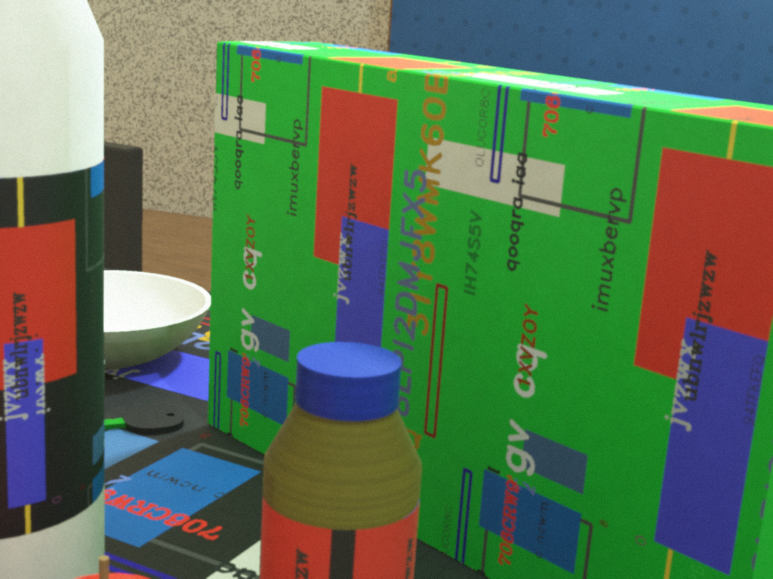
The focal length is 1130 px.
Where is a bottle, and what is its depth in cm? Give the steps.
Location: (341, 472)
Edges: (264, 458), (421, 465)
Size in pixels = √((421 - 264)² + (465 - 458)²) = 157 px
True size ≈ 4.5 cm
Distance from the camera = focal length × true size / size in pixels = 1130 × 4.5 / 157 = 32.4 cm
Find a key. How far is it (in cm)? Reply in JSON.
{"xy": [149, 420], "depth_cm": 52.5}
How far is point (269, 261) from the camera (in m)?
0.481
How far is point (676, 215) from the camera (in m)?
0.335
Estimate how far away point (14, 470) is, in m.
0.335
